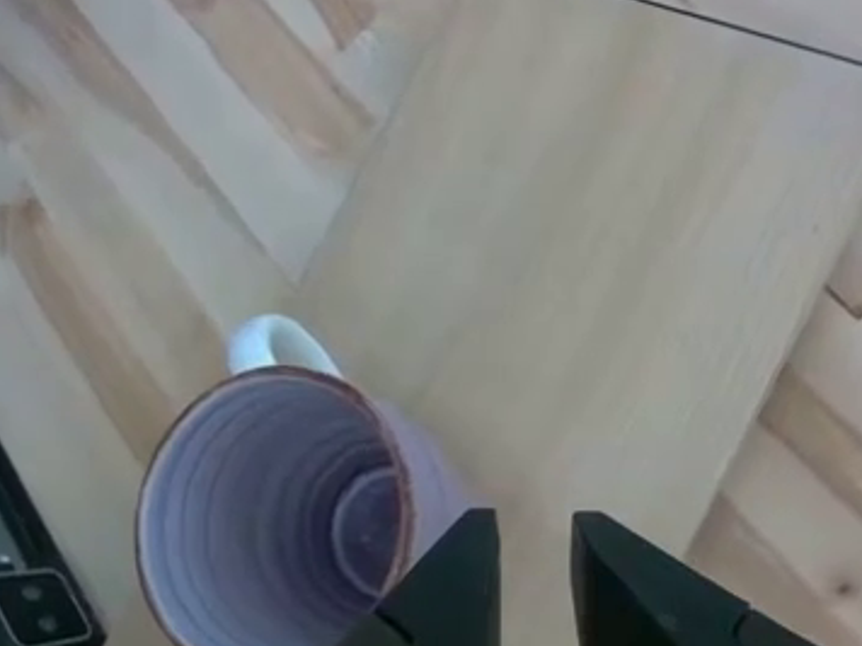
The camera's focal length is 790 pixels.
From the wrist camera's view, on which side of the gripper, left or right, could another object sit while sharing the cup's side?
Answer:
left
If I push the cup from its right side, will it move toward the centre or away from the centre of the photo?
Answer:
away from the centre
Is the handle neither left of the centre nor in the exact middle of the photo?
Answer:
no
